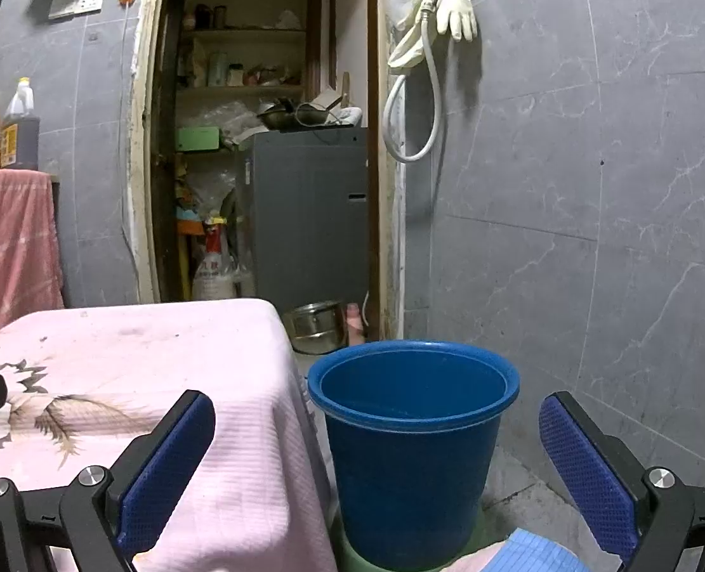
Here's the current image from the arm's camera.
Depth reading at pixel column 139, row 323?
Options: 18.9 inches | 9.3 inches | 38.6 inches | 78.7 inches
18.9 inches
Say the depth of pixel column 329, row 169.
Options: 56.0 inches | 27.6 inches | 13.6 inches | 6.7 inches
56.0 inches
Does pixel column 385, row 245 appear deeper in the image than pixel column 321, row 46?
Options: Yes | No
No
Which object, pixel column 219, row 60 or pixel column 361, row 460, has more distance to the camera?
Options: pixel column 361, row 460 | pixel column 219, row 60
pixel column 219, row 60
Guess how far pixel column 58, row 347 is from the lens.
Options: 21.9 inches | 46.6 inches | 15.0 inches | 32.0 inches
15.0 inches
